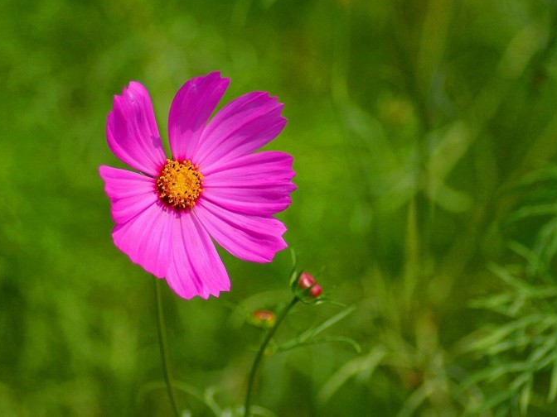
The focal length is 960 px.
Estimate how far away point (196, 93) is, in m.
0.303
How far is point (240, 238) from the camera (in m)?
0.306
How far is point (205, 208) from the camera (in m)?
0.322
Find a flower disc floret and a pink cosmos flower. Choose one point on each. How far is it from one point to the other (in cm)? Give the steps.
Flower disc floret: pixel (179, 184), depth: about 31.5 cm
Pink cosmos flower: pixel (197, 183), depth: about 32.3 cm
Offset across the image: about 0.6 cm
Depth offset = 32.3 - 31.5 = 0.8 cm
Total distance = sqrt(offset across the image^2 + depth offset^2) = sqrt(0.6^2 + 0.8^2) = 1.0 cm
